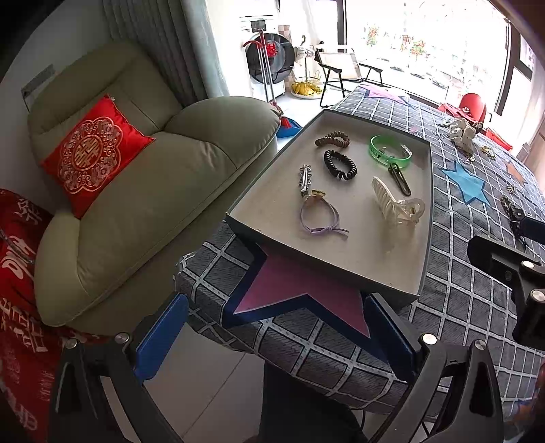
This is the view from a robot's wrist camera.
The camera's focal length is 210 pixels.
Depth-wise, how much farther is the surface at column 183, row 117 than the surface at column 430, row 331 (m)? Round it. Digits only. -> 0.52
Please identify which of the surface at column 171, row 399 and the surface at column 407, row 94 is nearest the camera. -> surface at column 171, row 399
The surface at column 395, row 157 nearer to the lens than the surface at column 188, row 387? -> Yes
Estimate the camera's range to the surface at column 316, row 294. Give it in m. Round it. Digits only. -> 0.19
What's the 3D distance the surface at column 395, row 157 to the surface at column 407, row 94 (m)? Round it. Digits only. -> 1.96
